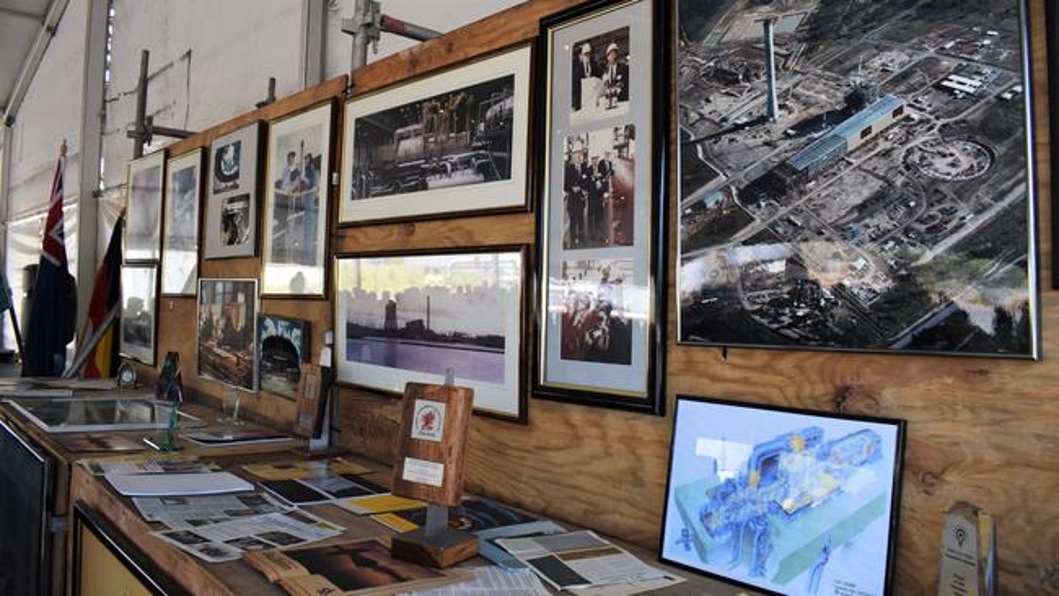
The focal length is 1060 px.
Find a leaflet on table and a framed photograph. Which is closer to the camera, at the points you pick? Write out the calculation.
Leaflet on table: pixel (250, 534), depth ≈ 193.6 cm
Framed photograph: pixel (297, 204), depth ≈ 299.3 cm
Compare the depths: 193.6 < 299.3
Closer to the camera: leaflet on table
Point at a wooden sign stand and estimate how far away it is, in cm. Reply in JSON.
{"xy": [434, 471], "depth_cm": 180.1}
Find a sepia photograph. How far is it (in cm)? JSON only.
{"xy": [434, 323], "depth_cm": 240.8}
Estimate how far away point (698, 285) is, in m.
1.84
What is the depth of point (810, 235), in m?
1.70
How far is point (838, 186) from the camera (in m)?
1.67
